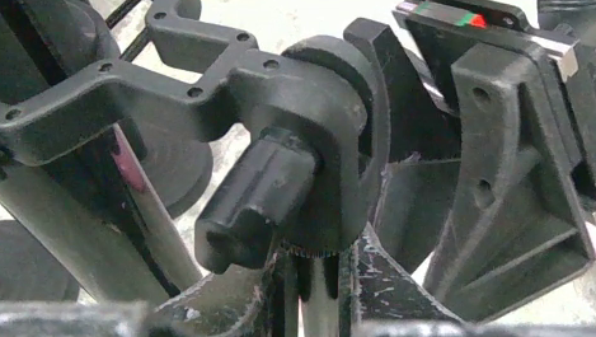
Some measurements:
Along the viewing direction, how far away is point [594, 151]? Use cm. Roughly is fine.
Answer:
17 cm
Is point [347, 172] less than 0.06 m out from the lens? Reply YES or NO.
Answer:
NO
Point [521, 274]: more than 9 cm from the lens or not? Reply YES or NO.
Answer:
YES
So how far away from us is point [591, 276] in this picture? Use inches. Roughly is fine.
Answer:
15 in
